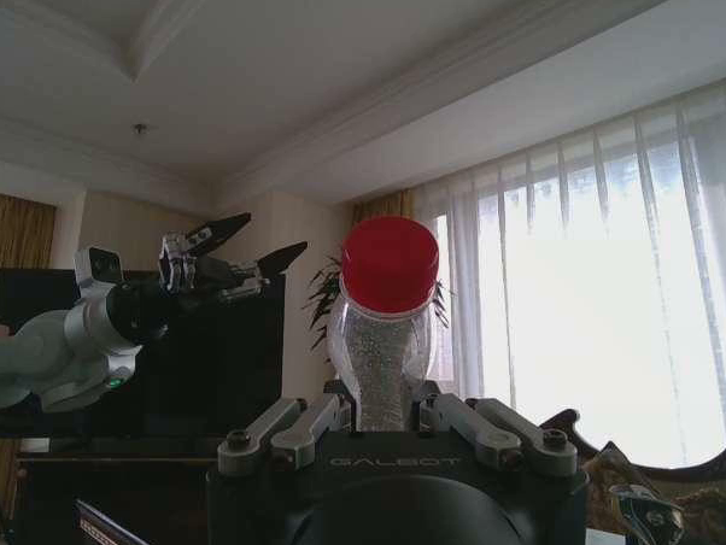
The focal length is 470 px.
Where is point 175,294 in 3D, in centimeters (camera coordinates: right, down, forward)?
(-17.3, 2.1, 43.3)

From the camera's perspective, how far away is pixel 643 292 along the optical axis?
223.5 cm

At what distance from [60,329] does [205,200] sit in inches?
128.13

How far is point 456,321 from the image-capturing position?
115.53 inches

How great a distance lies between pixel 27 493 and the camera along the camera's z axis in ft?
7.062

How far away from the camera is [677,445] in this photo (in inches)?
80.44

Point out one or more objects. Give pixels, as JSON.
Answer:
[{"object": "bottle", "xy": [386, 339]}]

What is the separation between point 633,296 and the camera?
2.262 m

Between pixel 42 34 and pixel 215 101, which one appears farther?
pixel 215 101

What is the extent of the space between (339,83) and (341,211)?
121.1 centimetres

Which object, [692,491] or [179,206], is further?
[179,206]

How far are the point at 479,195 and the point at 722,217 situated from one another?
49.51 inches

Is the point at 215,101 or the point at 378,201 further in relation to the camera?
the point at 378,201

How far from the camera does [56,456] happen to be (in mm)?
2241

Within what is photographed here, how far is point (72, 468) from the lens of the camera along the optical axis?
2.261 m

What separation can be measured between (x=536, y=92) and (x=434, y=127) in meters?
0.487

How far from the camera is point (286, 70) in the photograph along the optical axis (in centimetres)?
225.8

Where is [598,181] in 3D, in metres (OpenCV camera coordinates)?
(1.224, -0.472, 2.461)
